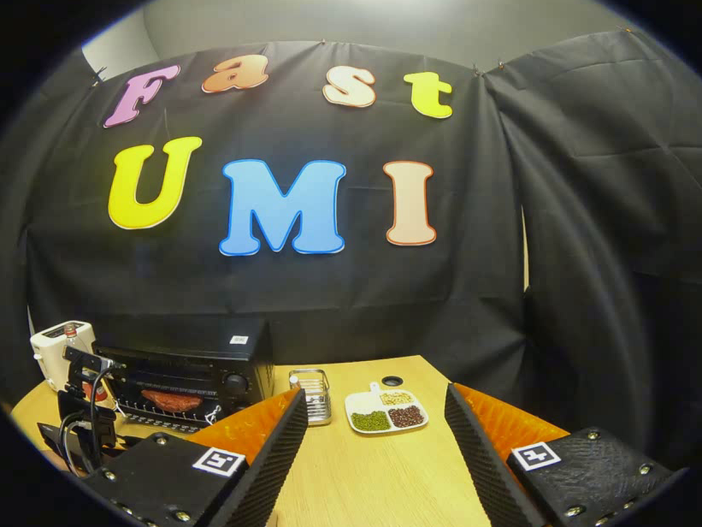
estimated depth of the spot at (260,248)	701 mm
the spot at (380,226) depth	755 mm
depth at the spot at (229,368)	362 mm
sensor-to-spot at (235,174) distance	676 mm
the spot at (259,85) depth (from camera)	668 mm
closer: the spot at (374,98) or the spot at (389,386)	the spot at (389,386)
